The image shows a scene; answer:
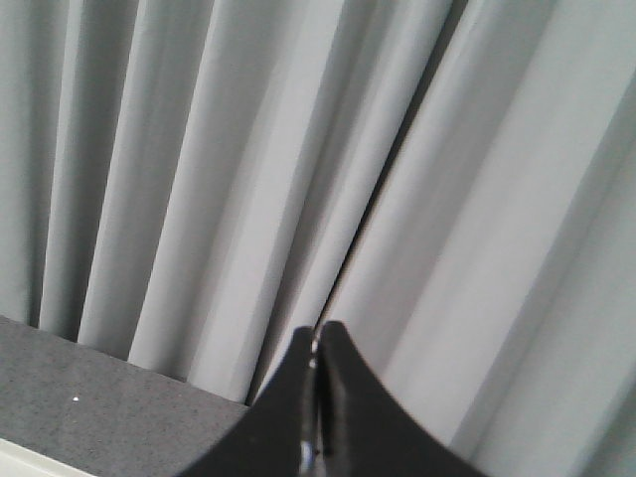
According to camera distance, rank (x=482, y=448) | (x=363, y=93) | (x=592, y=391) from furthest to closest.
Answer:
(x=482, y=448), (x=592, y=391), (x=363, y=93)

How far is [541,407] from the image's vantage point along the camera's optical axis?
66.3 centimetres

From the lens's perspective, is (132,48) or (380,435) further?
(132,48)

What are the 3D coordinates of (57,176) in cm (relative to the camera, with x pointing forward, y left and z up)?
(65.7, 34.3, 6.8)

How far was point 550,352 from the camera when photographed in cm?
64.9

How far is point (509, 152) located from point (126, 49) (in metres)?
0.502

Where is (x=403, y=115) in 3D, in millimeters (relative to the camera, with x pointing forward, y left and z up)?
(595, -108, 135)

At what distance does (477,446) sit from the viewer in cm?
71.2

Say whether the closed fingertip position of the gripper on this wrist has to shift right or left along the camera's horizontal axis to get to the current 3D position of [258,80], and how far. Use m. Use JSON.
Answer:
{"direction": "left", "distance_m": 0.073}

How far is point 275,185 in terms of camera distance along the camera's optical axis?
0.613 meters

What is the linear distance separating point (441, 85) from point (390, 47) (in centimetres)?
7.4

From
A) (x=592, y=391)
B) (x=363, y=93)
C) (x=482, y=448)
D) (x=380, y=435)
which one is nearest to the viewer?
(x=380, y=435)

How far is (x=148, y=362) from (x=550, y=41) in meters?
0.672

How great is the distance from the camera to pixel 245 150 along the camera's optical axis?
0.640 metres

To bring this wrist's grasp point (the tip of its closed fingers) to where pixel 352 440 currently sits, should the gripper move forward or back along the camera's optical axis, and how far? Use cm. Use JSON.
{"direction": "back", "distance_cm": 4.8}

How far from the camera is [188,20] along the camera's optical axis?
0.608 m

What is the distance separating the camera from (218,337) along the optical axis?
699 mm

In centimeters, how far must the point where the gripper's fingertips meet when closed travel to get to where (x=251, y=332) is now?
57.5

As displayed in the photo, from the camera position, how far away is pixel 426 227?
0.639 m

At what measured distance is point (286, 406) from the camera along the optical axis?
0.078m

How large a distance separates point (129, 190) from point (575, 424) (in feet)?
2.198

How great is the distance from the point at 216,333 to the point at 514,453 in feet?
1.478

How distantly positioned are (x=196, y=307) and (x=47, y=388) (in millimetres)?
209

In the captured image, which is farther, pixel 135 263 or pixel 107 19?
pixel 135 263

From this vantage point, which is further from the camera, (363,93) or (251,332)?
(251,332)

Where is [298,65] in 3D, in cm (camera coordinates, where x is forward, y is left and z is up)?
(57.2, 1.9, 18.9)

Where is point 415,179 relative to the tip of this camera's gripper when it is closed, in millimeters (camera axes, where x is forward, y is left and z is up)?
(481, -120, 90)
